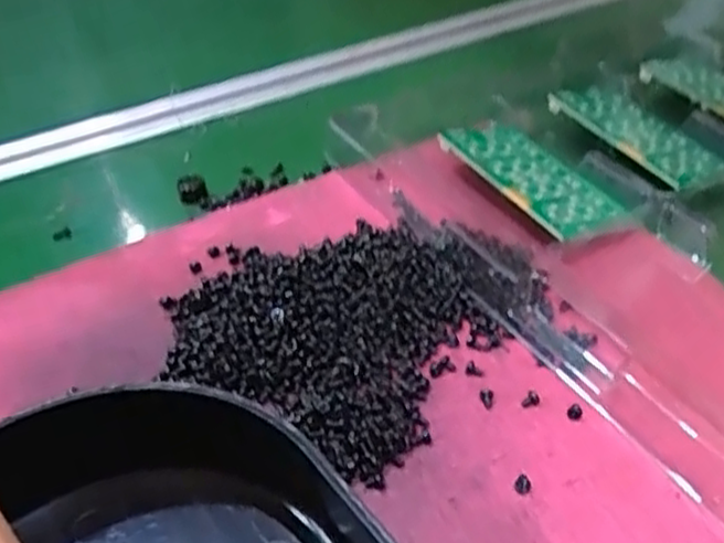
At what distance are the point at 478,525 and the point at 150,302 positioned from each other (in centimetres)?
16.3

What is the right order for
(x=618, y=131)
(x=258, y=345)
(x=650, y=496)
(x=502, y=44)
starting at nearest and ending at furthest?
(x=650, y=496) < (x=258, y=345) < (x=618, y=131) < (x=502, y=44)

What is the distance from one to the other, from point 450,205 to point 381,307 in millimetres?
72

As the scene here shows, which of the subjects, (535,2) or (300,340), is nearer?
(300,340)

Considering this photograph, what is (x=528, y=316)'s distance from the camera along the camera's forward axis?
311mm

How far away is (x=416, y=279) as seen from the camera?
32.1 cm

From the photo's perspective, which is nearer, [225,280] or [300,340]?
[300,340]

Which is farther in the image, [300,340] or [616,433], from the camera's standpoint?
[300,340]

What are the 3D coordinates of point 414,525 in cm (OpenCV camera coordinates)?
(1.6, 7.9, 25.1)

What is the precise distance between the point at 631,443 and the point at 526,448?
3.5 centimetres

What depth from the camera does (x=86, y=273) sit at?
0.356 metres

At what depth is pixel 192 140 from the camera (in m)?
0.445

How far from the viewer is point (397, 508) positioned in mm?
258

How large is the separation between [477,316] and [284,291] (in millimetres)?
76

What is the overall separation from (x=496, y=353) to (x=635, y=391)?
0.170 feet

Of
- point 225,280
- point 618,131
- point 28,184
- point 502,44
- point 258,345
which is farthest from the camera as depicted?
point 502,44

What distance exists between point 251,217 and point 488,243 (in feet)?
0.362

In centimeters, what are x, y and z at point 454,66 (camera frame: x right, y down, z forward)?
(5.9, -13.1, 52.0)

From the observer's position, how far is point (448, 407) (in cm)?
28.5

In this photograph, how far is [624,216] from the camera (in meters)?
0.351

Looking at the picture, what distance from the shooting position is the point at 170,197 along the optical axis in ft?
1.338

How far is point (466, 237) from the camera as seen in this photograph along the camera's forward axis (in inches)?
13.54

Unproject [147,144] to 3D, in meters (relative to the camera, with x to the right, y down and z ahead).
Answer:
(-0.118, -0.070, 0.451)
